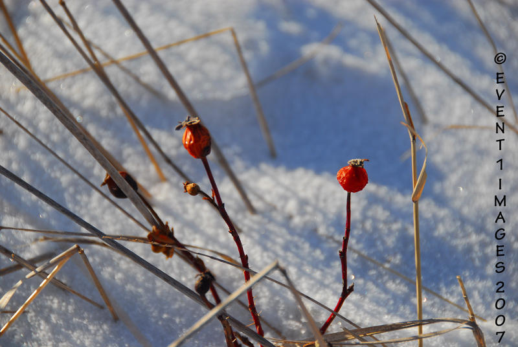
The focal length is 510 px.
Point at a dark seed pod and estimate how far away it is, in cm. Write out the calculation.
Location: (116, 188)
Endpoints: (101, 186), (136, 184)
Span in the image = √((136 - 101)² + (186 - 184)²) = 35 px
Real span ≈ 1.4 cm
Distance from the camera = focal length × real span / span in the image = 510 × 1.4 / 35 = 20.4 cm
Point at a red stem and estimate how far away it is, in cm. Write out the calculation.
Location: (238, 245)
Endpoints: (204, 156), (261, 346)
Span in the image = √((261 - 204)² + (346 - 156)²) = 198 px
Real span ≈ 7.7 cm
Distance from the camera = focal length × real span / span in the image = 510 × 7.7 / 198 = 19.8 cm
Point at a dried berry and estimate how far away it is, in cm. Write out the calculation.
Location: (195, 137)
Endpoints: (187, 117), (203, 156)
Span in the image = √((203 - 187)² + (156 - 117)²) = 42 px
Real span ≈ 1.5 cm
Distance from the camera = focal length × real span / span in the image = 510 × 1.5 / 42 = 18.2 cm
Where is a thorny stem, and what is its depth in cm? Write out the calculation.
Location: (344, 268)
Endpoints: (322, 334), (349, 191)
Span in the image = √((349 - 322)² + (334 - 191)²) = 146 px
Real span ≈ 5.8 cm
Distance from the camera = focal length × real span / span in the image = 510 × 5.8 / 146 = 20.3 cm
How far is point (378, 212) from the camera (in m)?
0.279
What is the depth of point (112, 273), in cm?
25.8
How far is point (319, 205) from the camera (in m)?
0.288
